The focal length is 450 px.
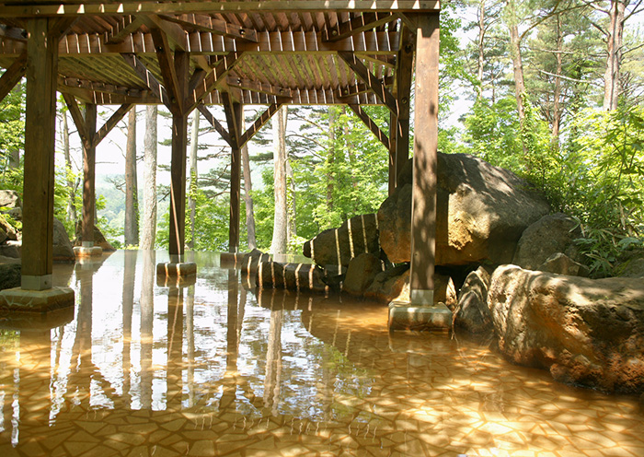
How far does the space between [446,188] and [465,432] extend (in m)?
3.97

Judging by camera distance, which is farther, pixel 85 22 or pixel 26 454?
pixel 85 22

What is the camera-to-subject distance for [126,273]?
8523 millimetres

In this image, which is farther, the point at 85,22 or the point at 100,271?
the point at 100,271

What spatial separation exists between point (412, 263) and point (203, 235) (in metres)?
24.3

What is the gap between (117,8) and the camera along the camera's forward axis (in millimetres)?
5227

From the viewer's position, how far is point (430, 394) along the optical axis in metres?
2.96

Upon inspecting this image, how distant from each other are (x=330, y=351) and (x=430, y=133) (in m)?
2.50

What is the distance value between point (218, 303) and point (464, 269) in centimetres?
340

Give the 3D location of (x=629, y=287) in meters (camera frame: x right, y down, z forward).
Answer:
(2.19, 0.42, 3.21)

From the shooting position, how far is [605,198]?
203 inches

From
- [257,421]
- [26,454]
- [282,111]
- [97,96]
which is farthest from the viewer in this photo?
[282,111]

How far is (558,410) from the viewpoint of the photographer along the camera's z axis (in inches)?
109

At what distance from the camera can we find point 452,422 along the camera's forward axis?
254cm

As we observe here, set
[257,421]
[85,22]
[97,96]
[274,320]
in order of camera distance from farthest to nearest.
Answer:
1. [97,96]
2. [85,22]
3. [274,320]
4. [257,421]

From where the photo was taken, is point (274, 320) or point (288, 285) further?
point (288, 285)

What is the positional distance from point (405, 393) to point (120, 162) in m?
25.2

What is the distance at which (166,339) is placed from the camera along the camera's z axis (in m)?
4.08

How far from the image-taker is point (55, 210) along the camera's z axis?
1386cm

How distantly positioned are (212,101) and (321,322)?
7.65 m

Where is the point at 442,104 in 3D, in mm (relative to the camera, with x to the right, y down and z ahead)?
(4583, -4723, 17234)

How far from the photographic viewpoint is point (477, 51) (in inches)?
999

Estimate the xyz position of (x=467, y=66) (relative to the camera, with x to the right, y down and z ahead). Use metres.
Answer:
(8.57, -9.49, 26.53)
